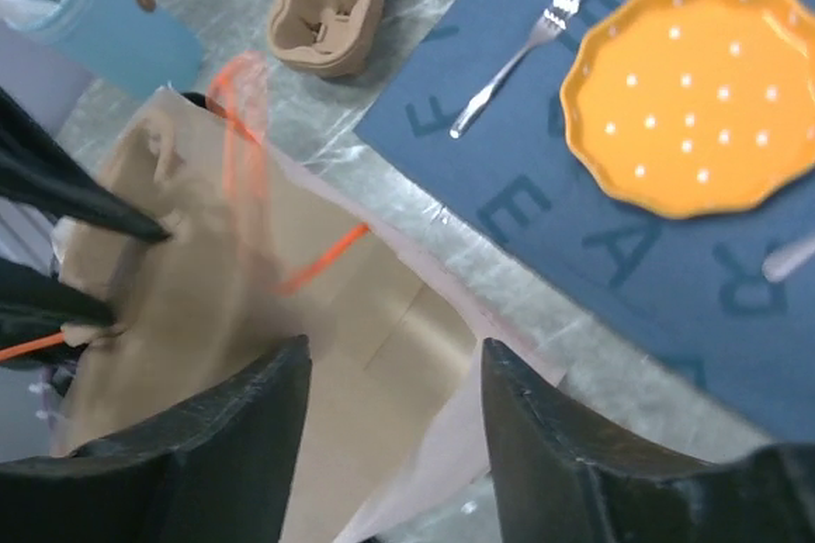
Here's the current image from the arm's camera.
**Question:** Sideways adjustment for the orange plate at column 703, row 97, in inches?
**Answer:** 9.1 in to the right

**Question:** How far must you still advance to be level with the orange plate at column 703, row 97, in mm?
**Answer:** Approximately 309 mm

